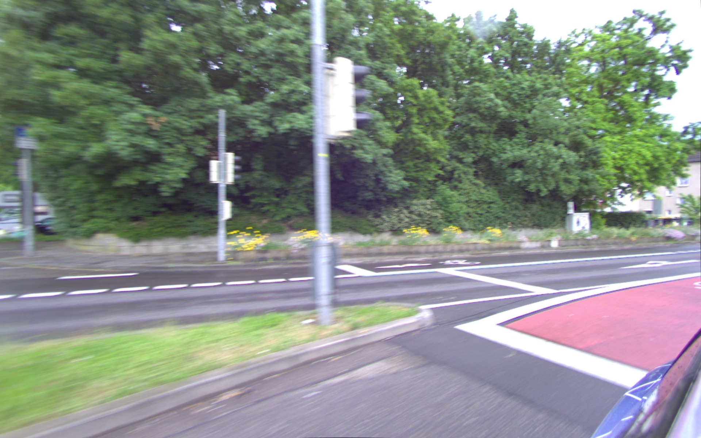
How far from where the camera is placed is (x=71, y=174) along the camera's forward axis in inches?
463

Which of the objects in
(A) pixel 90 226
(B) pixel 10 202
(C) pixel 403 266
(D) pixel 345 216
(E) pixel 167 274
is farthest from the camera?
(B) pixel 10 202

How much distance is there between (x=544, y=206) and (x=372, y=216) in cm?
1216

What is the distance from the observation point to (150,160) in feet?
38.6

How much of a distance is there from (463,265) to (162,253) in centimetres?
988

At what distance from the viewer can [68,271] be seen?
29.5 ft

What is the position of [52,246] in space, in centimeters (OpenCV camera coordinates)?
(-1123, 117, 1388)

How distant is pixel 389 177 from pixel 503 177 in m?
10.6

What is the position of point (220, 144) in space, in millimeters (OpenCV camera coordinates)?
(-4515, -2419, 13023)

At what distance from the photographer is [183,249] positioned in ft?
42.5

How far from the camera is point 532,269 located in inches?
399

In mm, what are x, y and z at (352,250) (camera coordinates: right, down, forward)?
(220, 1146, 11904)

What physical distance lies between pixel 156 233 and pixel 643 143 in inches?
1048

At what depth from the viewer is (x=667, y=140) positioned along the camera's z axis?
22.5m

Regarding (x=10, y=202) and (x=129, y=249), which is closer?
(x=129, y=249)

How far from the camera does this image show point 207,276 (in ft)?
28.1

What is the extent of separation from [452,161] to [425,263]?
9255mm

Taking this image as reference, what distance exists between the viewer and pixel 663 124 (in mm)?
23399

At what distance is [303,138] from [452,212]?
27.9 feet

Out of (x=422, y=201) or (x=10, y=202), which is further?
(x=10, y=202)

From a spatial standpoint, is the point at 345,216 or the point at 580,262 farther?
the point at 345,216

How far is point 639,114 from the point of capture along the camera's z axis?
22154mm

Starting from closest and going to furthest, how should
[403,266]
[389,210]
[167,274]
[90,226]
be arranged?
1. [167,274]
2. [403,266]
3. [90,226]
4. [389,210]
